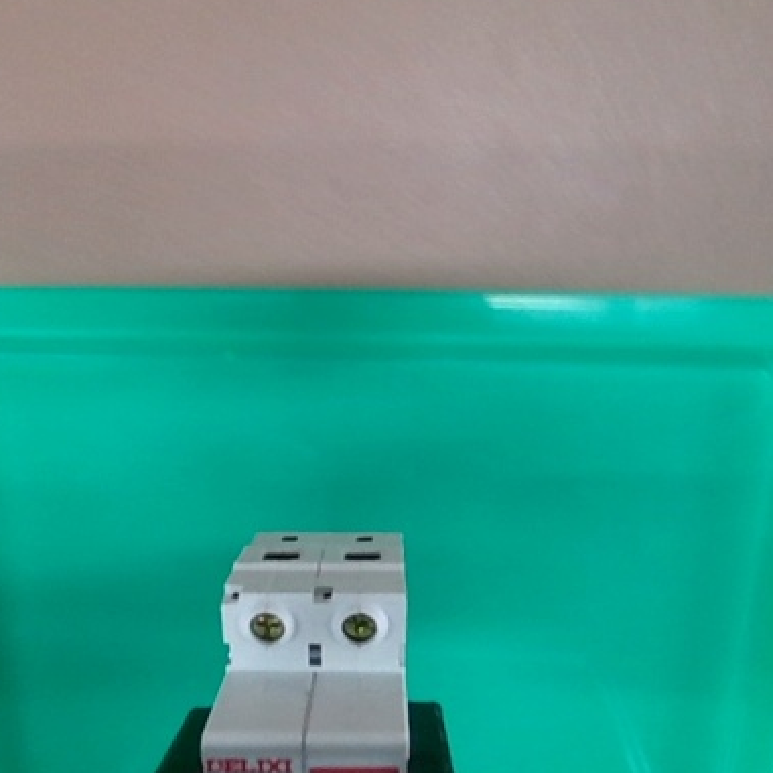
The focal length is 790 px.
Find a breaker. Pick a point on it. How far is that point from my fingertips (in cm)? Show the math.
Where the fingertips would meet: at (312, 745), depth ≈ 16.4 cm
Breaker: at (307, 729), depth ≈ 13.4 cm
Forward = object depth - fingertip depth = 13.4 - 16.4 = -3.0 cm
Right of the fingertips ≈ 0.1 cm
Down from the fingertips ≈ -1.4 cm
Total distance = √(forward² + right² + down²) = √((-3.0)² + 0.1² + (-1.4)²) = 3.3 cm
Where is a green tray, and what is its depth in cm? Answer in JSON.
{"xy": [640, 492], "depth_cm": 26.1}
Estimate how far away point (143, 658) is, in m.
0.29
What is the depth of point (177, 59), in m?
0.23
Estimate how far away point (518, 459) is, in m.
0.26
